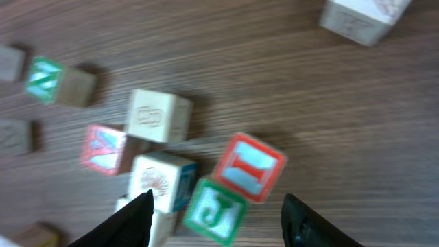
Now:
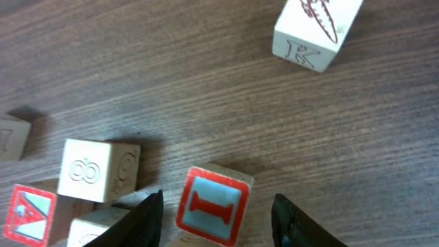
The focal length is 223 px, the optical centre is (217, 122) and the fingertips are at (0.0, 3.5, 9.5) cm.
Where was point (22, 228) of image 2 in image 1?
[95, 159]
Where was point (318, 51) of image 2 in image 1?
[373, 25]
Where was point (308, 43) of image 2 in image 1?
[364, 16]
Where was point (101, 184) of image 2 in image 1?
[164, 128]
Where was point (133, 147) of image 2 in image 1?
[188, 102]
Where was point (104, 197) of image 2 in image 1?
[166, 139]
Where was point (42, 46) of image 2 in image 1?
[106, 8]
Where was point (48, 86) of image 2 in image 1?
[110, 45]
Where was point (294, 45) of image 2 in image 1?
[349, 18]
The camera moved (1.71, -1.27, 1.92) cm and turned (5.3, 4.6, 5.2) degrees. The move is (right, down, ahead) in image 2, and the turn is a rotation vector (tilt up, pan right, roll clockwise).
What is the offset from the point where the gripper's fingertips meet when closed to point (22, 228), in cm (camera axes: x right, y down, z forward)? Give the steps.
Same point in image 1: (95, 159)
Lens distortion: small
With the camera's turn undone = (95, 159) rotated by (-5.3, -4.6, -5.2) degrees = (73, 196)
Shift in x = 73 − 22 = 51 px
Pixels from centre = 73 − 217 = -144 px
Depth = (focal length × move right − pixels from centre × move ahead) / shift = (223 × 1.71 − (-144) × 1.92) / 51 = (381.33 − (-276.48)) / 51 = 657.81 / 51 = 12.9 cm
Right of the camera = (x − centre x) × depth / focal length = (22 − 217) × 12.9 / 223 = -11.3 cm
Down from the camera = (y − centre y) × depth / focal length = (228 − 122) × 12.9 / 223 = 6.1 cm
Offset = (right, down, depth) − fingertips = (-11.3, 6.1, 12.9) − (0.0, 3.5, 9.5) = (-11.3, 2.6, 3.4) cm
If I closed now, would that point be between the fingertips? no
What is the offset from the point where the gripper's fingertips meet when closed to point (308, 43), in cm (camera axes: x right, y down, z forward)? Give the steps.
Same point in image 1: (364, 16)
Lens distortion: small
With the camera's turn undone = (364, 16) rotated by (-5.3, -4.6, -5.2) degrees = (326, 33)
Shift in x = 326 − 308 = 18 px
Pixels from centre = 326 − 217 = 109 px
Depth = (focal length × move right − pixels from centre × move ahead) / shift = (223 × 1.71 − 109 × 1.92) / 18 = (381.33 − 209.28) / 18 = 172.05 / 18 = 9.6 cm
Right of the camera = (x − centre x) × depth / focal length = (308 − 217) × 9.6 / 223 = 3.9 cm
Down from the camera = (y − centre y) × depth / focal length = (43 − 122) × 9.6 / 223 = -3.4 cm
Offset = (right, down, depth) − fingertips = (3.9, -3.4, 9.6) − (0.0, 3.5, 9.5) = (3.9, -6.9, 0.1) cm
If I closed now, would that point be between the fingertips? no
